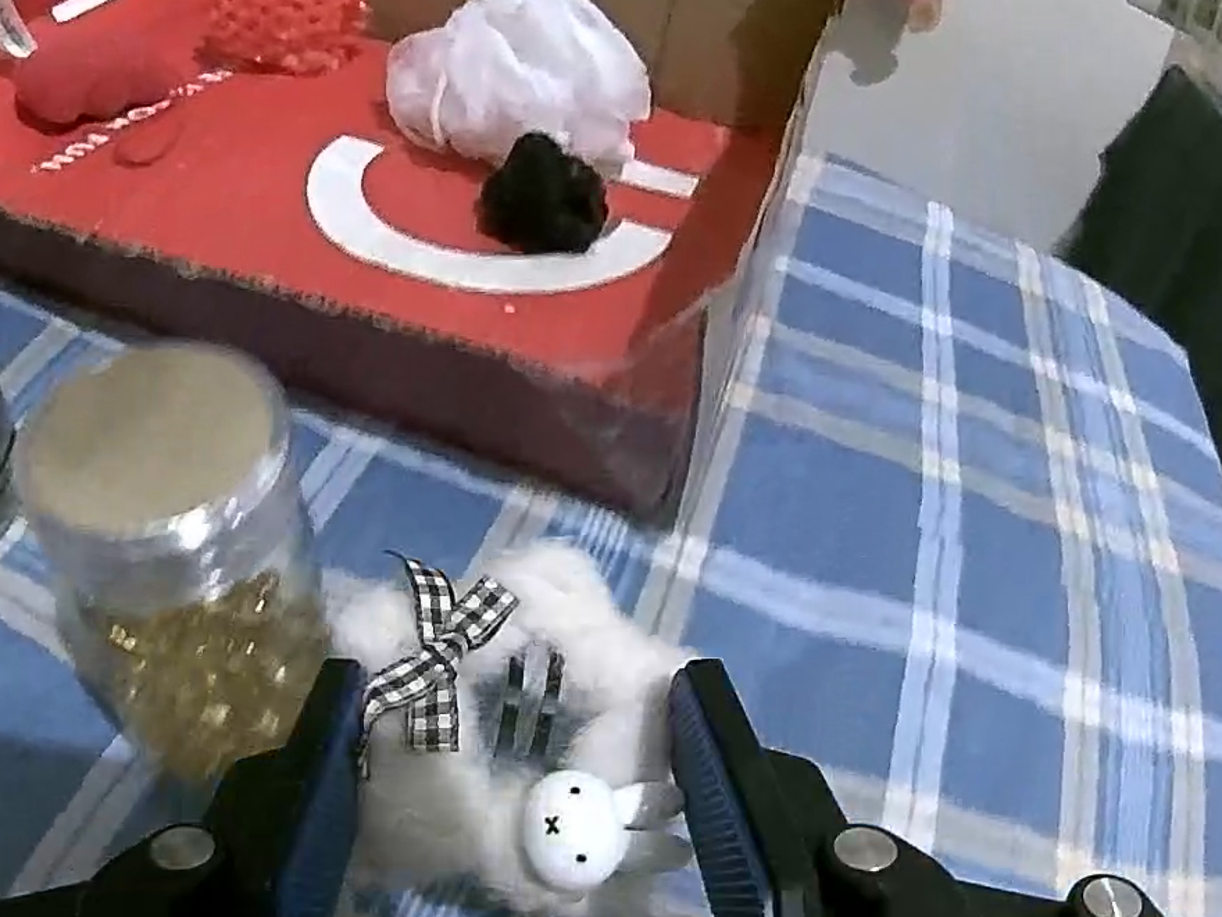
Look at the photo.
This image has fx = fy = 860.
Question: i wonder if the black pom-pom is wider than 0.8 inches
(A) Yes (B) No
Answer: A

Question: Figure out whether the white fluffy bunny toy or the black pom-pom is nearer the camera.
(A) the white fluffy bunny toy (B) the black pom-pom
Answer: A

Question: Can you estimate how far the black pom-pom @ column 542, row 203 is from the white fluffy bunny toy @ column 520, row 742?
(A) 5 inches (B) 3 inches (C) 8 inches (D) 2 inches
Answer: C

